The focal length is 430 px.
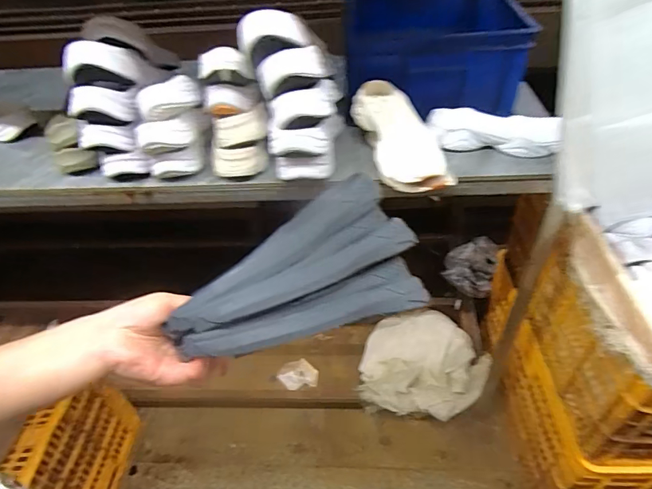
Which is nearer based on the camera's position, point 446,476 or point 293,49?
point 293,49

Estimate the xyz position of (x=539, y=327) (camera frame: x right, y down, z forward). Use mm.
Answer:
(546, 213, 1087)

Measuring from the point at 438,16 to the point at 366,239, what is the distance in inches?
32.85

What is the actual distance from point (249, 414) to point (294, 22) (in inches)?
48.21

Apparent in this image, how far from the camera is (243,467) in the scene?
1307 millimetres

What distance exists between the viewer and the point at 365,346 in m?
1.586

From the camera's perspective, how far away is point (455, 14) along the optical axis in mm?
1012

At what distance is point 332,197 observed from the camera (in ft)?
1.628

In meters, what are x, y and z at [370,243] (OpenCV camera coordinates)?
(0.048, -0.001, 0.456)

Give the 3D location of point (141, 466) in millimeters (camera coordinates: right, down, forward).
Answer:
(-575, 691, 1326)

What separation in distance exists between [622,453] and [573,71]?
2.537 feet

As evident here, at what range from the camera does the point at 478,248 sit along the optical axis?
1570 mm

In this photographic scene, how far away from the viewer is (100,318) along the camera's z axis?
0.380 metres

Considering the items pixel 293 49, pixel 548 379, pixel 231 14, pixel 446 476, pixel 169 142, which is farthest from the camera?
pixel 231 14

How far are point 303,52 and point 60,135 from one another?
50.1 cm

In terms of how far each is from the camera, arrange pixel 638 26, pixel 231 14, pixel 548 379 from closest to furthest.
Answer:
pixel 638 26
pixel 548 379
pixel 231 14

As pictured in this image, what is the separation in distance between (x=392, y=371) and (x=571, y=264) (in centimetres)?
75.1

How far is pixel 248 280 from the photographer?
37.7cm

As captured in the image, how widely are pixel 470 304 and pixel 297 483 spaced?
32.23 inches

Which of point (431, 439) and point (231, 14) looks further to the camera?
point (231, 14)

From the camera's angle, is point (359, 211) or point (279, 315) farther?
point (359, 211)

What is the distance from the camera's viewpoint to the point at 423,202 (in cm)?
162.4

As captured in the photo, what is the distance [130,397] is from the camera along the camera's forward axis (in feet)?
4.529
